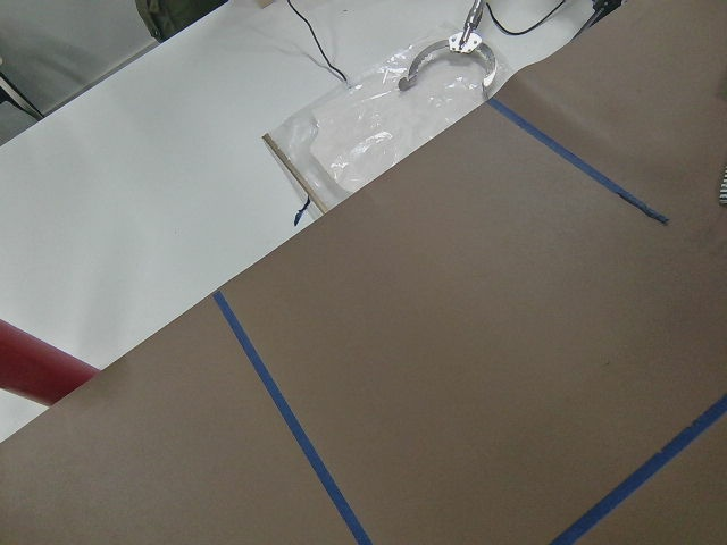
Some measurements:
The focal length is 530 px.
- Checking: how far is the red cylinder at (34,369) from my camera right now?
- 583 millimetres
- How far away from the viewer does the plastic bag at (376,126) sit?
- 808 millimetres
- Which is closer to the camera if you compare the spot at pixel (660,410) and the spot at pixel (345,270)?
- the spot at pixel (660,410)
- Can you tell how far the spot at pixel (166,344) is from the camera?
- 584 millimetres
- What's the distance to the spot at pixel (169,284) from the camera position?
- 757 millimetres
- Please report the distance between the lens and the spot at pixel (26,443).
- 564 millimetres
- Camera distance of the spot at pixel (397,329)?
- 529 millimetres
